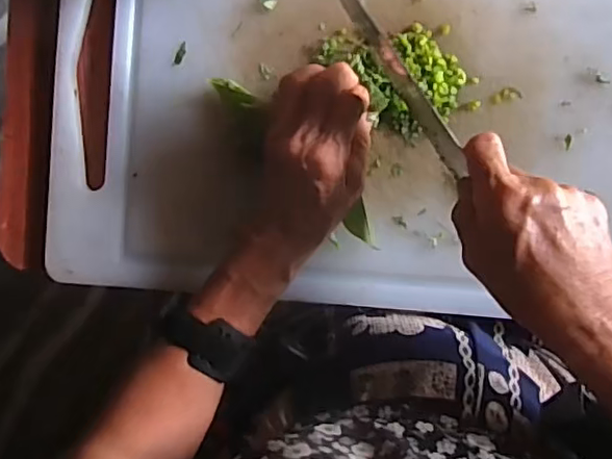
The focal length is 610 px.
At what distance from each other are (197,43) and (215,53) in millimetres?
17

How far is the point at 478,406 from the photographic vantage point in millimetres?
391

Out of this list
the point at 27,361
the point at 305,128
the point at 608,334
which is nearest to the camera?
the point at 608,334

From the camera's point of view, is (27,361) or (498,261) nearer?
(498,261)

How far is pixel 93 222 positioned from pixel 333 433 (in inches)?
9.66

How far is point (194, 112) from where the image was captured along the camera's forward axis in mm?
461

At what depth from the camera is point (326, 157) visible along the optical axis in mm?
382

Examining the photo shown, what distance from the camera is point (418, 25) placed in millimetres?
442

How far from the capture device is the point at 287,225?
1.349 feet

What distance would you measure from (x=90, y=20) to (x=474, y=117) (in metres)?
0.303

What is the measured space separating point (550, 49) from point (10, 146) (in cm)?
41.4

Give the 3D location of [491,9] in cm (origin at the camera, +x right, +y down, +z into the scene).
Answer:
(13.3, -15.9, 44.3)

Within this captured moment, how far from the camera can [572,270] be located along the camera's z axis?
1.053 feet

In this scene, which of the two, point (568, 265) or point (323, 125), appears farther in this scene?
point (323, 125)

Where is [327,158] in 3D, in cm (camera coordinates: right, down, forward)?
(1.3, -4.5, 38.2)

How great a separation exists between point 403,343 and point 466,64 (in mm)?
206

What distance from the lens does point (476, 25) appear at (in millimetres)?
444

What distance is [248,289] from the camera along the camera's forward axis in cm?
40.9

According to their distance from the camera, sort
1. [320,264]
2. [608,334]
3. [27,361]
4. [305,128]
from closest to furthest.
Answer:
[608,334], [305,128], [320,264], [27,361]

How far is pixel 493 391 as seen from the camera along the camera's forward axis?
40.1 centimetres

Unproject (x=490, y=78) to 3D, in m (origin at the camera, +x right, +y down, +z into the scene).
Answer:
(0.133, -0.110, 0.445)

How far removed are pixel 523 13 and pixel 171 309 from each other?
32.6cm

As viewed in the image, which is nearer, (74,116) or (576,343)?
(576,343)
